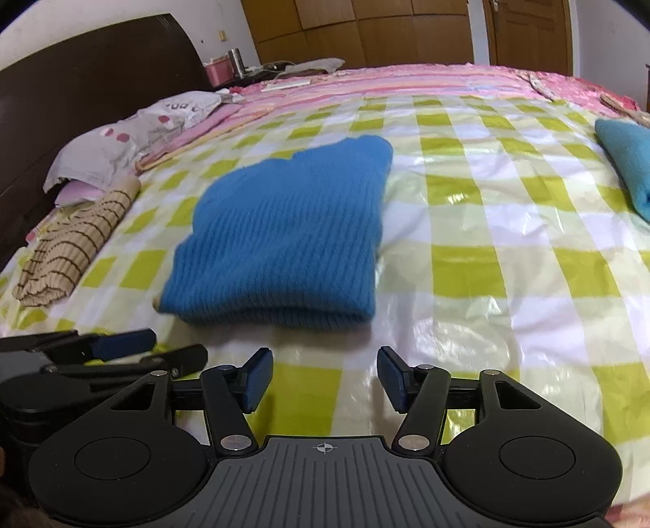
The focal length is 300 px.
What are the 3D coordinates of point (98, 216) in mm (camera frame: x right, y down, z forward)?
(-392, -110, 404)

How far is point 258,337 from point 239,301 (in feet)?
0.112

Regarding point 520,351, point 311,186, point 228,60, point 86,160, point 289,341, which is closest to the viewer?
point 520,351

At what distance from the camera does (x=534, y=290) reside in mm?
184

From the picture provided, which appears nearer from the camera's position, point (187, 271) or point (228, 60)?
point (187, 271)

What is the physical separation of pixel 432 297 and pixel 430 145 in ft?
0.846

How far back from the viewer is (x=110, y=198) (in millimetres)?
444

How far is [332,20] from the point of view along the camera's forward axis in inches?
64.48

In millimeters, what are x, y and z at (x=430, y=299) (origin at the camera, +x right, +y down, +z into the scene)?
(71, 14, 201)

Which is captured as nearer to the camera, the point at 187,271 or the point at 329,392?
the point at 329,392

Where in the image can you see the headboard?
(94, 73)

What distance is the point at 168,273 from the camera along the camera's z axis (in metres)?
0.294

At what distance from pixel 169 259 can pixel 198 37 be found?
6.231 feet

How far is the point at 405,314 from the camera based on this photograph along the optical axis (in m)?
0.198

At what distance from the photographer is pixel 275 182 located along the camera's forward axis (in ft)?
0.845

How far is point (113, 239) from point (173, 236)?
0.171 meters

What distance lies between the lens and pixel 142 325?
9.83 inches

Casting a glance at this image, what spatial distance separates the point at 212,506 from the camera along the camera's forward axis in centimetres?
3.8
